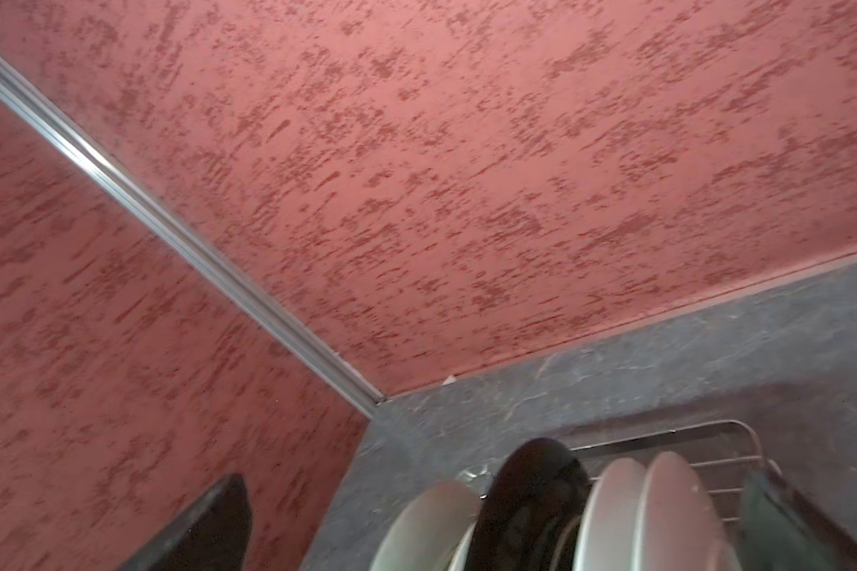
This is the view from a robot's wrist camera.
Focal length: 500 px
Determine the left-right offset of the large dark-rimmed plate @ (533,503) from the fingertips. Tell me briefly.
Just about 31 mm right.

How far in front of the tool tip does the large dark-rimmed plate @ (533,503) sit along the approach axis, ignoring sideways offset? Answer in a sentence.
I'd say 142 mm.

